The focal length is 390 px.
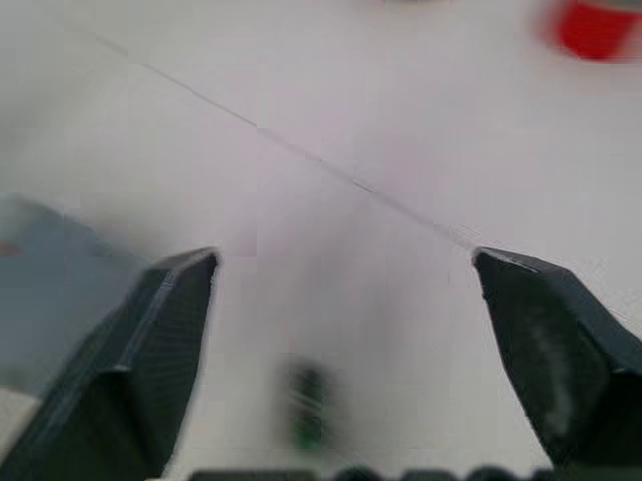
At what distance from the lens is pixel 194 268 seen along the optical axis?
83 millimetres

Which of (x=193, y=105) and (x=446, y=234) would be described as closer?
(x=446, y=234)

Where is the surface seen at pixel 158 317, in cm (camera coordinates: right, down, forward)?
(-2.7, 1.4, 6.6)

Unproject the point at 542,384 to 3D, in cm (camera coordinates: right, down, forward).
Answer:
(4.1, 2.8, 7.2)

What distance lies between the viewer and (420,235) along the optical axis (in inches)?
10.61

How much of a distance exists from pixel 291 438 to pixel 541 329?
0.481ft

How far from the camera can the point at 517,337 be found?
82 millimetres

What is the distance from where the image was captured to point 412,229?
0.898 feet

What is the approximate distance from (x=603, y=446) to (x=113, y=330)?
80mm

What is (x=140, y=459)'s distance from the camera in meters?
0.064

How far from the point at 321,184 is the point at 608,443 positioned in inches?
10.09

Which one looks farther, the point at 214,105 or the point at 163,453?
the point at 214,105

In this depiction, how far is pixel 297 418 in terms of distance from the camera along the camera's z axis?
0.620ft

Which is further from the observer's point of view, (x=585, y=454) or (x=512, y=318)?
(x=512, y=318)

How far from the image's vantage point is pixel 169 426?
7.0 centimetres

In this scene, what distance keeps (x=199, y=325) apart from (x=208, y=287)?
1.2 cm

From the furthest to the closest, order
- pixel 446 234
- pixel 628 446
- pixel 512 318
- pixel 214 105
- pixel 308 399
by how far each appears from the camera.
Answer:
pixel 214 105 > pixel 446 234 > pixel 308 399 > pixel 512 318 > pixel 628 446

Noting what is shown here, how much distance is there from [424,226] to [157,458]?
9.24 inches

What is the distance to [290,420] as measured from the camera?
0.188m

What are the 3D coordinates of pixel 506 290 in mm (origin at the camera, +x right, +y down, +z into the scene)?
(42, 12, 88)

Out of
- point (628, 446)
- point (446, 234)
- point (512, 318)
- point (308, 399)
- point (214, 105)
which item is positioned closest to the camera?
point (628, 446)

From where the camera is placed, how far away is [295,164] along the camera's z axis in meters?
0.315
